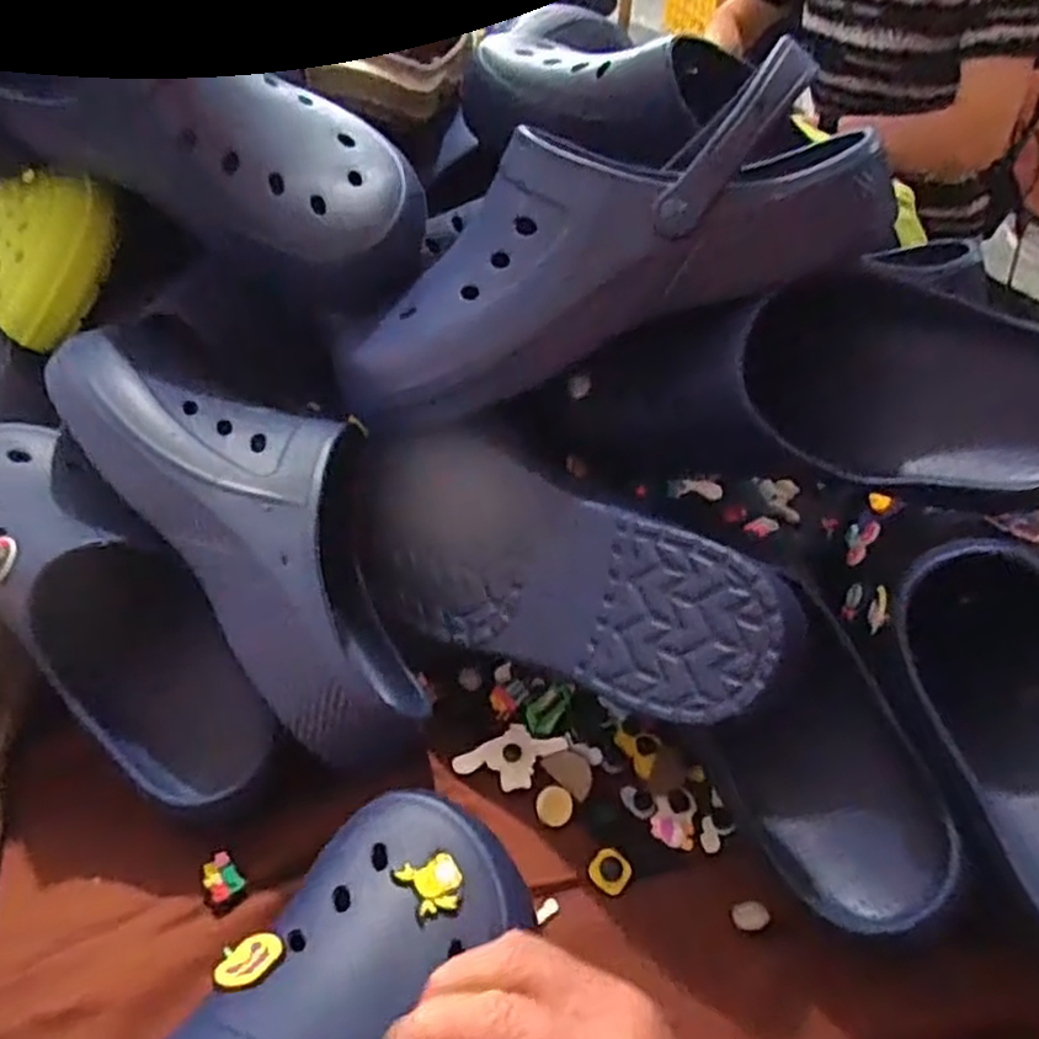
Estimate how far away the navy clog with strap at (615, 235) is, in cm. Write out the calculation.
Opposite edges: (336, 360), (877, 139)
Actual size ≈ 29.7 cm
Size in pixels = sqrt((877 - 336)^2 + (360 - 139)^2) = 584 px
Focal length ≈ 830 px
Depth = focal length * actual size / size in pixels = 830 * 29.7 / 584 = 42.2 cm
